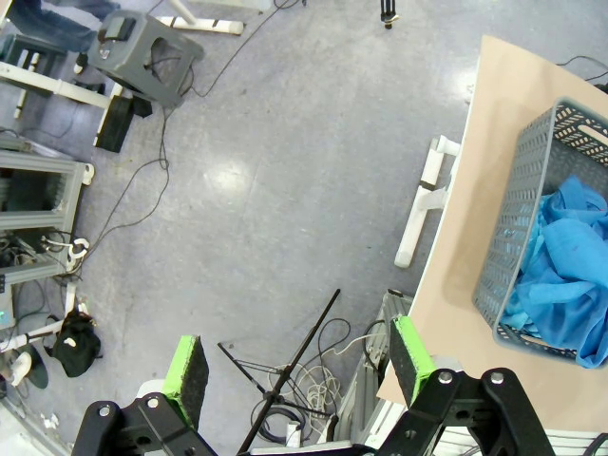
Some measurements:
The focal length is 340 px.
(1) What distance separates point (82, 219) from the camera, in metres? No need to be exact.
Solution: 1.61 metres
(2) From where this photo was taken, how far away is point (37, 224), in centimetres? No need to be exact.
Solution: 126 centimetres
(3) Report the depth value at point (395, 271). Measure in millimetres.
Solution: 1320 millimetres
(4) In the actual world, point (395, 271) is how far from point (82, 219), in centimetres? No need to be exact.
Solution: 161 centimetres
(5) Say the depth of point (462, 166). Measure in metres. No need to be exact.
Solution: 0.44 metres
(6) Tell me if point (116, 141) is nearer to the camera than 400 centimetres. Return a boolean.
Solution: true
